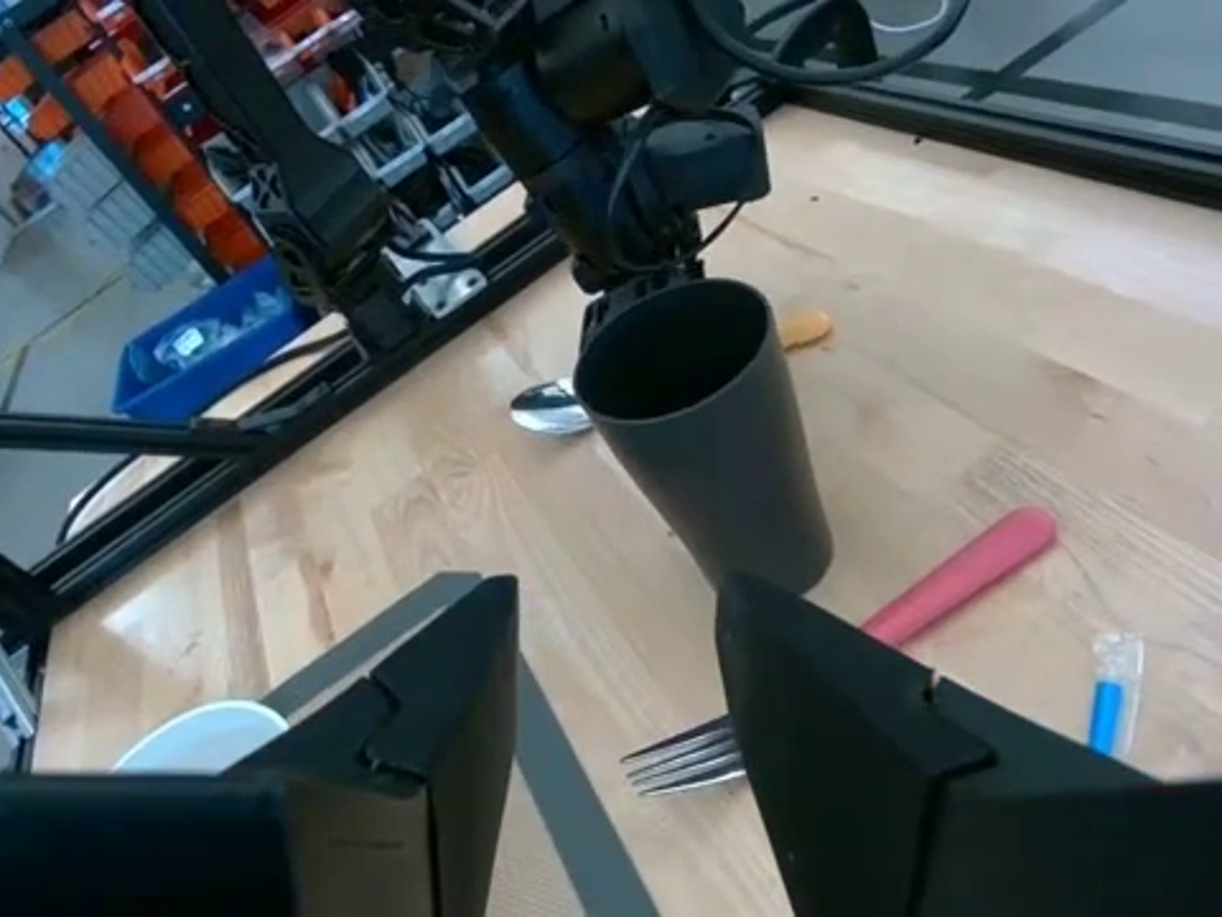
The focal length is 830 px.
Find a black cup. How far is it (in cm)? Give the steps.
Location: (675, 421)
Edges: (627, 470), (801, 422)
Size in pixels = √((801 - 627)² + (470 - 422)²) = 180 px
True size ≈ 6.7 cm
Depth = focal length · true size / size in pixels = 830 · 6.7 / 180 = 30.9 cm
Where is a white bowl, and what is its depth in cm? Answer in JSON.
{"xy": [222, 729], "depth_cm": 37.6}
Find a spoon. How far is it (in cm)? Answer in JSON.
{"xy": [546, 411], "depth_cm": 51.0}
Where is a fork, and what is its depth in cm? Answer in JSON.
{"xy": [688, 762], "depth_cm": 32.7}
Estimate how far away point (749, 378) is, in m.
0.280
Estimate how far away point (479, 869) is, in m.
0.078
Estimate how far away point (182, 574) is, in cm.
61.5
